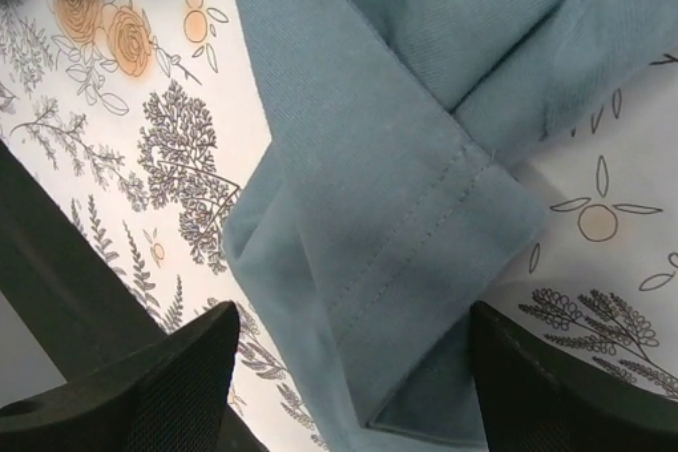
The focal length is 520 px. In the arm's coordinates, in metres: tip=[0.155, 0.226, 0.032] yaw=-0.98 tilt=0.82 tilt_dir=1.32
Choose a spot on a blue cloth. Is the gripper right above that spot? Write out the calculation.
Blue cloth: at (419, 48)
Where the gripper would land: (394, 290)
Error right in the picture ≈ 0.025 m
Error up in the picture ≈ 0.070 m
Picture right, in the arm's axes = (cos(yaw), sin(yaw)) = (cos(-0.98), sin(-0.98)) = (0.557, -0.830)
Picture up, in the arm's axes = (-sin(yaw), cos(yaw)) = (0.830, 0.557)
Move = error right · picture right + error up · picture up = 0.025 · (0.557, -0.830) + 0.070 · (0.830, 0.557) = (0.072, 0.018) m
New position = tip + move = (0.155, 0.226) + (0.072, 0.018) = (0.227, 0.244) m
Distance to move = √(0.072² + 0.018²) = 0.074 m
Lined up (within 0.02 m)? 0.074 ≥ 0.02, so no
